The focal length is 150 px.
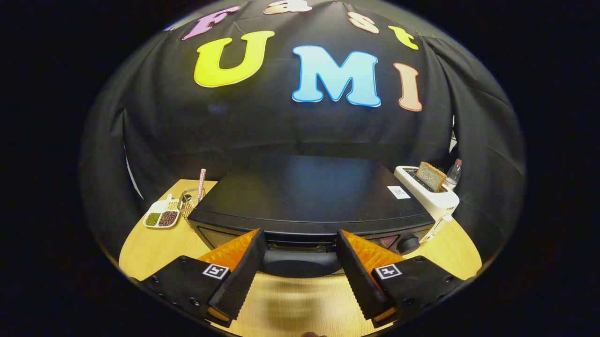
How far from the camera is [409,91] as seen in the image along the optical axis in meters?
0.490

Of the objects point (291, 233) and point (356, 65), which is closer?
point (291, 233)

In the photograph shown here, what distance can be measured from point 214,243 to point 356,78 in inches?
27.41

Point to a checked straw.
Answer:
[201,183]

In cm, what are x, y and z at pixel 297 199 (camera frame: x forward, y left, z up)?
(18.6, 0.8, -4.2)

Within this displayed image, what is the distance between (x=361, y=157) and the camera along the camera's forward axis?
61.4 centimetres

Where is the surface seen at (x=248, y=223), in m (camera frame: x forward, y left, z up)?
(0.141, 0.058, -0.064)

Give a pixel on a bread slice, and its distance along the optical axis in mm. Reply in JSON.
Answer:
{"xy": [431, 176], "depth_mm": 295}

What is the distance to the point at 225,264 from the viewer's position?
0.237 feet

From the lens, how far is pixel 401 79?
46.3 centimetres

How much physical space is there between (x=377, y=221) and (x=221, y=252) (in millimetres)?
160

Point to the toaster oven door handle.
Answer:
(300, 263)

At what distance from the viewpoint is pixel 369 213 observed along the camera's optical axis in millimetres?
161

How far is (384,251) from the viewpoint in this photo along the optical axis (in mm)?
88

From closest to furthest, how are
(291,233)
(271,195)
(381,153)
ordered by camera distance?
(291,233) < (271,195) < (381,153)

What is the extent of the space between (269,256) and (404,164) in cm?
78.3

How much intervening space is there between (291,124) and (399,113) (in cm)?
49.4

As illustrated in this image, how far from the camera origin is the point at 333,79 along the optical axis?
461mm

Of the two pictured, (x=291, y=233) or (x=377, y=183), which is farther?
(x=377, y=183)

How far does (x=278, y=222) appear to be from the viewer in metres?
0.146
